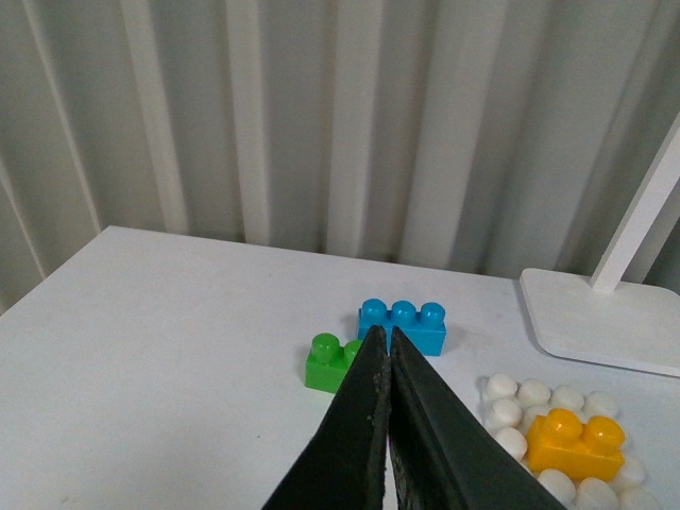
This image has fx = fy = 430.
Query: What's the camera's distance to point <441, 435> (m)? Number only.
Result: 0.065
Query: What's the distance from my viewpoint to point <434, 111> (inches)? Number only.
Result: 22.0
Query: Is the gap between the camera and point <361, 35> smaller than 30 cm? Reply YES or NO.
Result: NO
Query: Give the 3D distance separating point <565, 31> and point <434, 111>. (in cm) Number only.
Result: 17.7
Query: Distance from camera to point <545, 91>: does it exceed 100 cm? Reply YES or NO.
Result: NO
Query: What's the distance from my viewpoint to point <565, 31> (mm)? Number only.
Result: 509
